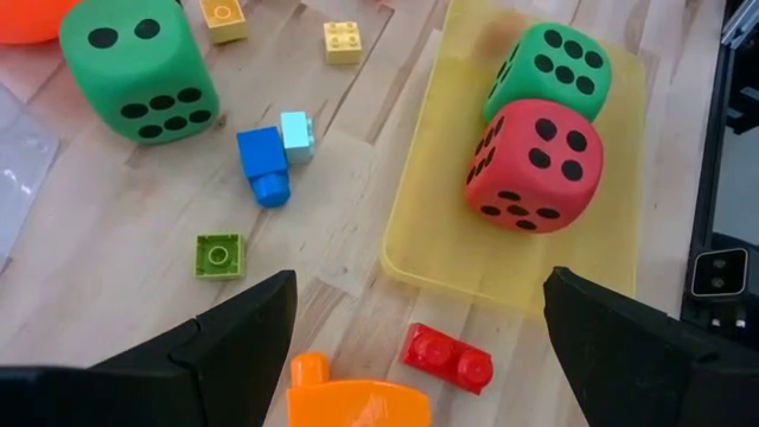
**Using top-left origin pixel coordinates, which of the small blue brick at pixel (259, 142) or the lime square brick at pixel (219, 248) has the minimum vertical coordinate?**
The small blue brick

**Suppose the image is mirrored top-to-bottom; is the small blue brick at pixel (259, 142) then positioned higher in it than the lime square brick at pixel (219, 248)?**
No

